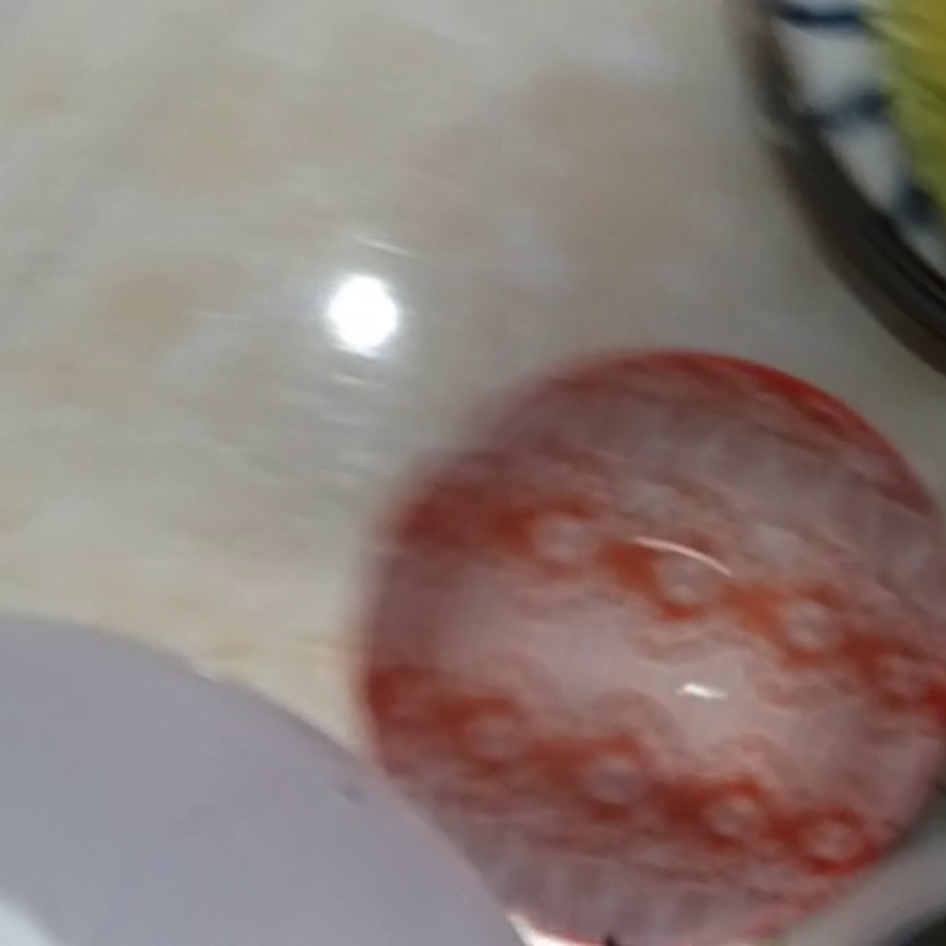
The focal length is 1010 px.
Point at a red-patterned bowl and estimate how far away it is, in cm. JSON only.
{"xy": [667, 641], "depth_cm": 22.9}
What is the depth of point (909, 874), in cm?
17.2
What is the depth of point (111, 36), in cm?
25.1
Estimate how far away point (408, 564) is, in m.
0.20
